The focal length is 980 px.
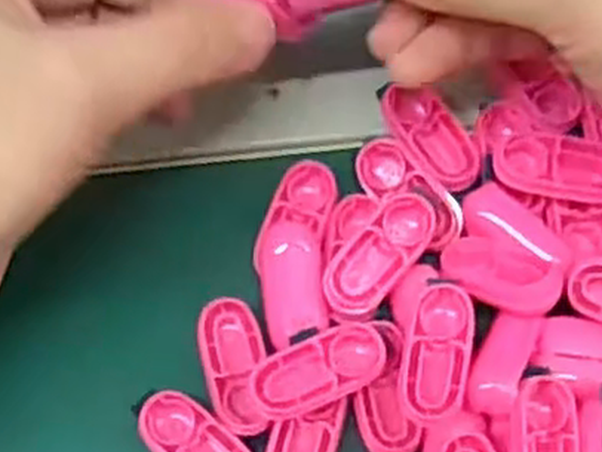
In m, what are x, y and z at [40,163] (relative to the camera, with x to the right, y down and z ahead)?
(-0.051, -0.012, 0.195)

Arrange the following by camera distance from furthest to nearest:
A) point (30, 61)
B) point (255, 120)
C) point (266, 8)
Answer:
point (255, 120)
point (266, 8)
point (30, 61)

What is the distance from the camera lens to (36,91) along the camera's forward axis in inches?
7.56

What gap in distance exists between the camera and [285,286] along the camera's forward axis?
0.785ft

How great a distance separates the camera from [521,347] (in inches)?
9.26

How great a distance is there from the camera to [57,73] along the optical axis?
0.19 meters

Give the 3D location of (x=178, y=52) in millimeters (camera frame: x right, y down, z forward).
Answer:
(-26, -36, 212)

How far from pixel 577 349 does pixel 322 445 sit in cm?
6.7

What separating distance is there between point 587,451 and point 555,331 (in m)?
0.03

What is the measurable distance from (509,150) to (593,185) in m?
0.02

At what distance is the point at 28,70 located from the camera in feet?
0.63

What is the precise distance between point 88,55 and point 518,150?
11.4 cm

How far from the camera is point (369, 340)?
234mm

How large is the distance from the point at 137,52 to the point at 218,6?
2.6 centimetres

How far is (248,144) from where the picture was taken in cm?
27.8

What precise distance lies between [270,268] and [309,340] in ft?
0.07

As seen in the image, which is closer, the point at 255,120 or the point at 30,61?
the point at 30,61

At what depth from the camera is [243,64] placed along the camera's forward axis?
9.02 inches

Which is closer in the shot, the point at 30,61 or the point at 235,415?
the point at 30,61

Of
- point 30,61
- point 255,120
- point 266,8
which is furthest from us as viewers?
point 255,120

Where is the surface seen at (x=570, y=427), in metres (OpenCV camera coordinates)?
(0.063, 0.047, 0.225)

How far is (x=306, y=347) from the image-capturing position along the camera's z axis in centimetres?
23.2
